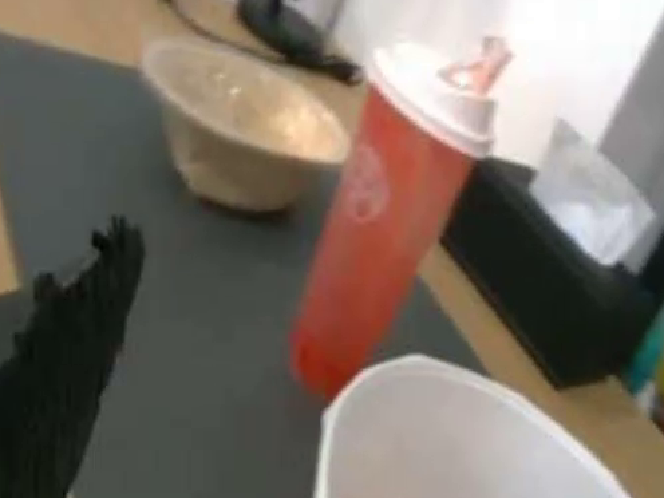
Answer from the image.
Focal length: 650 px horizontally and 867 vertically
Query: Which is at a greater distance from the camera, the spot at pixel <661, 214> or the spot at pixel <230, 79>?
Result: spot at pixel <661, 214>
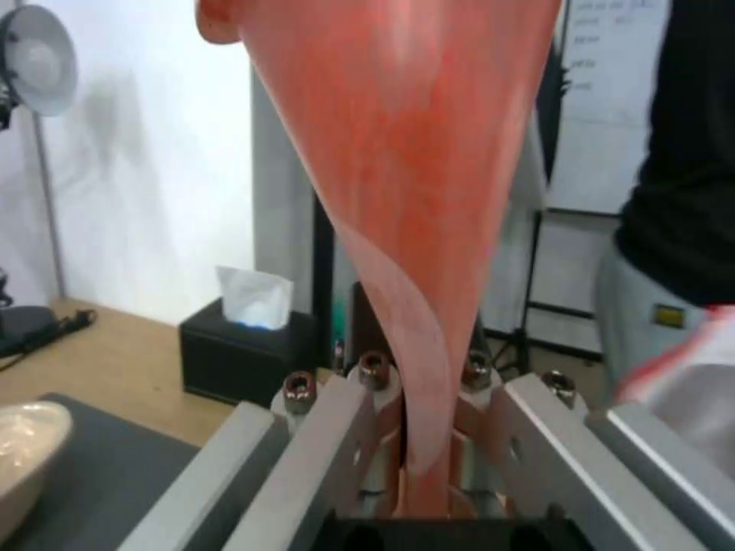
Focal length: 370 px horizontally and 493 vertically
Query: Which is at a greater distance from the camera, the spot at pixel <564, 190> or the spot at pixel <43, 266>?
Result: spot at pixel <564, 190>
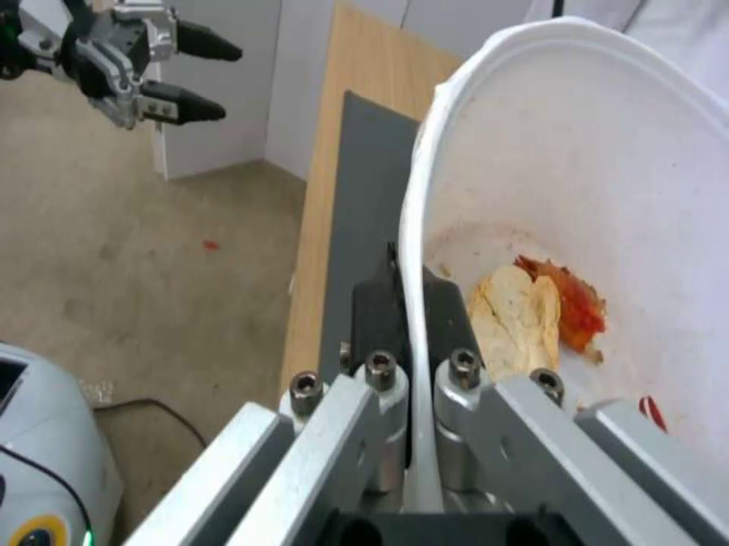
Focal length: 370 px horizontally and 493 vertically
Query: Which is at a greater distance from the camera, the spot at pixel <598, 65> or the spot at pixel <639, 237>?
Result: spot at pixel <639, 237>
